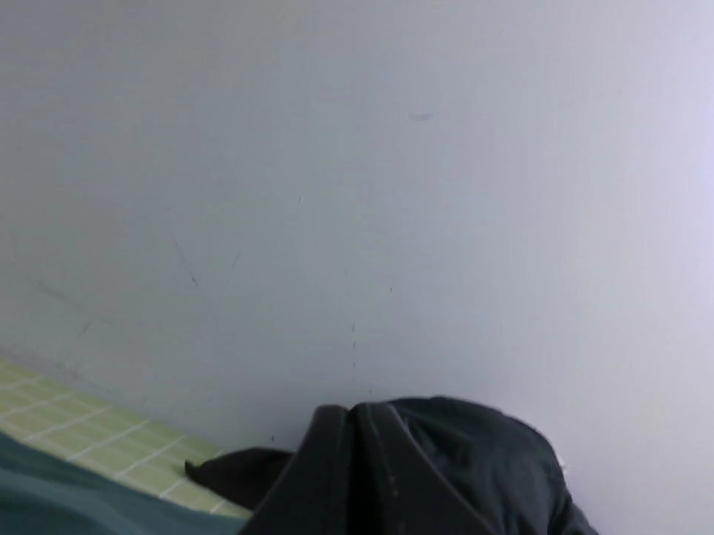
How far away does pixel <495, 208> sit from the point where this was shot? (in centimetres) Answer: 68.9 cm
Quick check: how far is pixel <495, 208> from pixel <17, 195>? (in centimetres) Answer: 55.2 cm
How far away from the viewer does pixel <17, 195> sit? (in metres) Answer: 0.791 m
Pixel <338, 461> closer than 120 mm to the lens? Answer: yes
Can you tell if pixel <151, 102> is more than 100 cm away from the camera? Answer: no
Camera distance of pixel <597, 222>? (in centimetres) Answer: 67.4 cm
